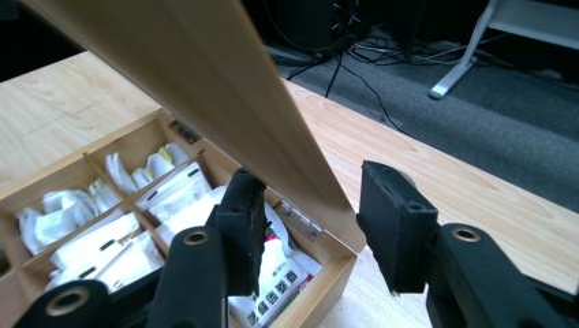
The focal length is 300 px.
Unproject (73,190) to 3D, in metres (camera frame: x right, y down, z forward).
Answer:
(-0.184, 0.023, 0.250)

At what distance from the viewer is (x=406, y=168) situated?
337 mm

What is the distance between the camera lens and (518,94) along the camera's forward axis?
5.077 ft

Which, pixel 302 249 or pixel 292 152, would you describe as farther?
pixel 302 249

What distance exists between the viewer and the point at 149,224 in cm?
21.4

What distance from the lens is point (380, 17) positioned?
1851 millimetres

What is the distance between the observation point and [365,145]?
0.362 metres

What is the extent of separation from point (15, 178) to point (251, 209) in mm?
383

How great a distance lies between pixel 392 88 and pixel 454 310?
1671mm

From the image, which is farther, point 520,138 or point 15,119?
point 520,138

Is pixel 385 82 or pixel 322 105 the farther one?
pixel 385 82

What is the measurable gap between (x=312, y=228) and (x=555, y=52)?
2.092 m

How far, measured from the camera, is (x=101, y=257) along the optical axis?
0.199 metres

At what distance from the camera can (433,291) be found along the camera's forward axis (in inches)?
2.78

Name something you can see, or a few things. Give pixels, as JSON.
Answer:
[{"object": "brass hinge", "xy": [301, 213]}]

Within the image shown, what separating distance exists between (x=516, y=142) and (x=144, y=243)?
1.578 metres

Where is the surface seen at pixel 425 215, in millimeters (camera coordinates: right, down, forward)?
(33, 12, 71)

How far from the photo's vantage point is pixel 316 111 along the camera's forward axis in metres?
0.406
